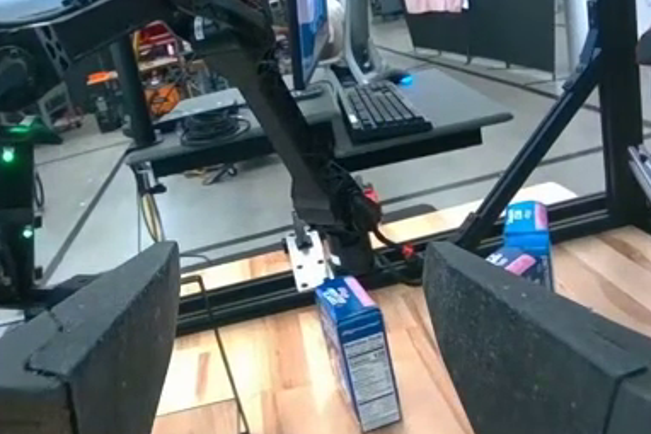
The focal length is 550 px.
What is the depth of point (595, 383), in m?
0.060
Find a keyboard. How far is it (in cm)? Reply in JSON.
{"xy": [382, 118], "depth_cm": 113.5}
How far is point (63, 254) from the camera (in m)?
3.504
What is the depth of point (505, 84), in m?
4.407
